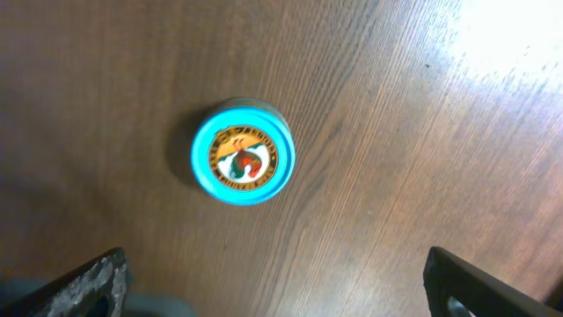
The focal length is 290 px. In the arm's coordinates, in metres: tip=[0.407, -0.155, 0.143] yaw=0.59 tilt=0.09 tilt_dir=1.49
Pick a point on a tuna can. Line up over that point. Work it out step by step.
Tuna can: pixel (243, 148)
Going straight down, the gripper lands at: (270, 151)
Offset right in the picture ≈ -0.019 m
Offset up in the picture ≈ 0.003 m
Picture right, in the arm's axes = (cos(yaw), sin(yaw)) = (cos(0.59), sin(0.59)) = (0.831, 0.556)
Picture up, in the arm's axes = (-sin(yaw), cos(yaw)) = (-0.556, 0.831)
Move = offset right × picture right + offset up × picture up = -0.019 × (0.831, 0.556) + 0.003 × (-0.556, 0.831) = (-0.017, -0.008) m
Goal = tip + move = (0.407, -0.155) + (-0.017, -0.008) = (0.390, -0.163) m
Length of the move = √((-0.017)² + (-0.008)²) = 0.019 m
Lined up already (within 0.02 m)? 0.019 < 0.02, so yes
